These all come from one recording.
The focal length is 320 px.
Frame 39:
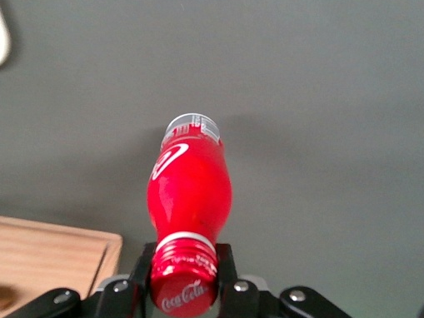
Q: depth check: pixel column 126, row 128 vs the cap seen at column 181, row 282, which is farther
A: pixel column 126, row 128
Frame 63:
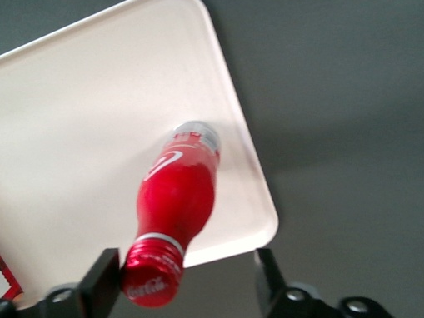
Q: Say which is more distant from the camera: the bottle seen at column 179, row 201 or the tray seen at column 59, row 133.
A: the tray
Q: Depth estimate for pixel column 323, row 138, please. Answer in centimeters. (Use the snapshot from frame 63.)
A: 30.8 centimeters
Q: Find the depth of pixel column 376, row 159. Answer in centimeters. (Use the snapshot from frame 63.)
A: 31.3 centimeters
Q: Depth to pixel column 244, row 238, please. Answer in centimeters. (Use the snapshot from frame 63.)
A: 34.9 centimeters
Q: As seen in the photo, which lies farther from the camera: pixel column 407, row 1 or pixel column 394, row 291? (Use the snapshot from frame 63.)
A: pixel column 394, row 291
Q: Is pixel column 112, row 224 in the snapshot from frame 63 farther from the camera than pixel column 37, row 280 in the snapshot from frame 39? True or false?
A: true
